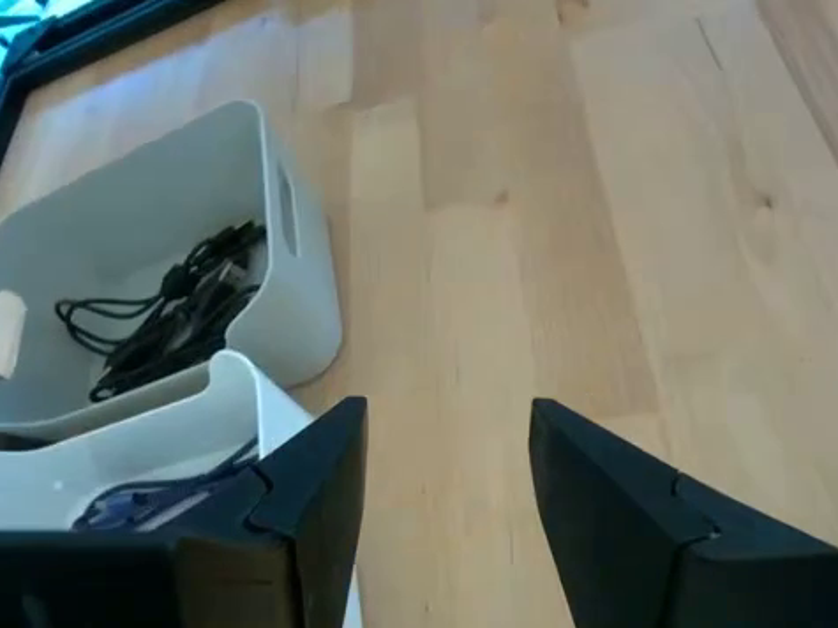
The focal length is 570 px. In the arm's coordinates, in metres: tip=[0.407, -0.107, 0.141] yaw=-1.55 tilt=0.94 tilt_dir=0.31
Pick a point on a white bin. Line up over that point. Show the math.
White bin: pixel (92, 244)
Spot straight below the gripper: (552, 545)
Offset right in the picture ≈ -0.263 m
Offset up in the picture ≈ 0.197 m
Picture right, in the arm's axes = (cos(yaw), sin(yaw)) = (cos(-1.55), sin(-1.55)) = (0.021, -1.000)
Picture up, in the arm's axes = (-sin(yaw), cos(yaw)) = (1.000, 0.021)
Move = offset right × picture right + offset up × picture up = -0.263 × (0.021, -1.000) + 0.197 × (1.000, 0.021) = (0.191, 0.267) m
Target = tip + move = (0.407, -0.107) + (0.191, 0.267) = (0.598, 0.160) m
Distance to move = √(0.191² + 0.267²) = 0.328 m
Lined up before the move (within 0.02 m)? 0.328 ≥ 0.02, so no
